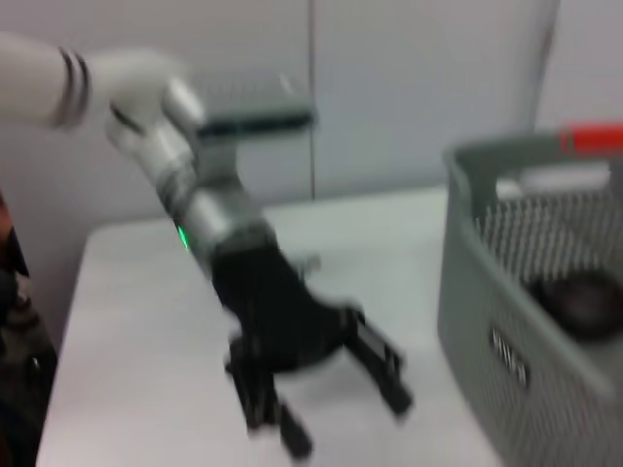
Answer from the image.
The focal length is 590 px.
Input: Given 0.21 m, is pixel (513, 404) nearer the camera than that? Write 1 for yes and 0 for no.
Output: 0
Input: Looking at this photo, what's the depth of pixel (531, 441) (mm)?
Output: 388 mm
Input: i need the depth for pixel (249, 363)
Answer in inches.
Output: 13.5 in
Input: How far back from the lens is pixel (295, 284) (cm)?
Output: 36.8 cm
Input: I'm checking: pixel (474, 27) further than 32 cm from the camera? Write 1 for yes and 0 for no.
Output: 1
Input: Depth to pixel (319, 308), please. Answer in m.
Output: 0.362 m
